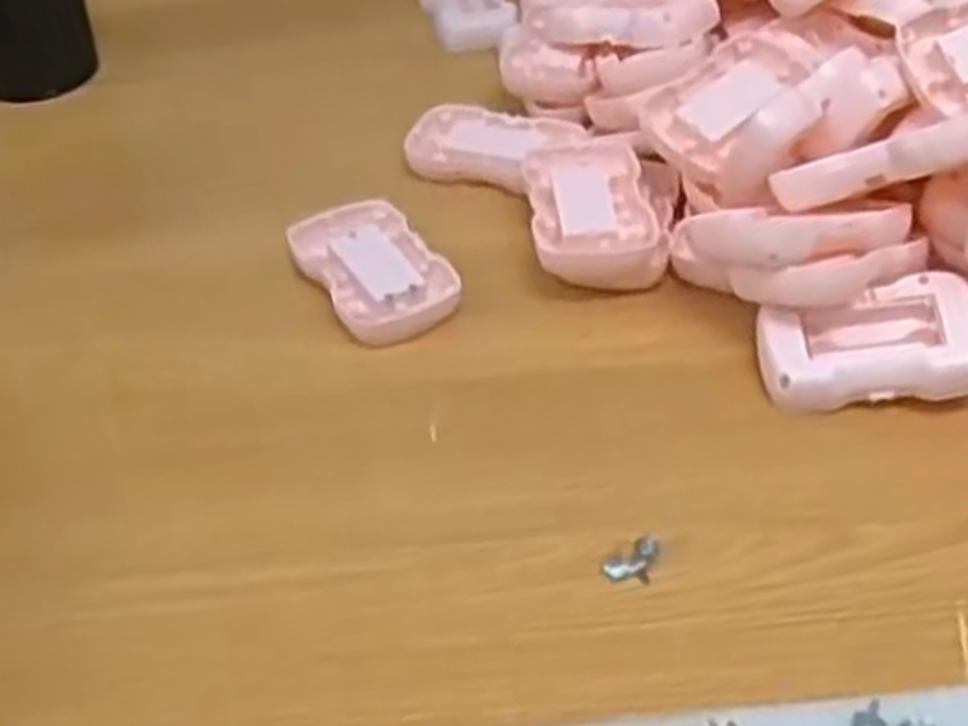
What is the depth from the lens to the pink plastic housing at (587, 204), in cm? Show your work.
Opposite edges: (601, 137), (601, 290)
Physical size across the line of sight ~ 7.2 cm
Apparent size = 290 - 137 = 153 px
Focal length ~ 1290 px
Depth = focal length * physical size / apparent size = 1290 * 7.2 / 153 = 60.7 cm
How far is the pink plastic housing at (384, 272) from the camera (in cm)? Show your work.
Opposite edges: (330, 208), (425, 331)
Physical size across the line of sight ~ 7.2 cm
Apparent size = sqrt((425 - 330)**2 + (331 - 208)**2) = 155 px
Depth = focal length * physical size / apparent size = 1290 * 7.2 / 155 = 59.9 cm
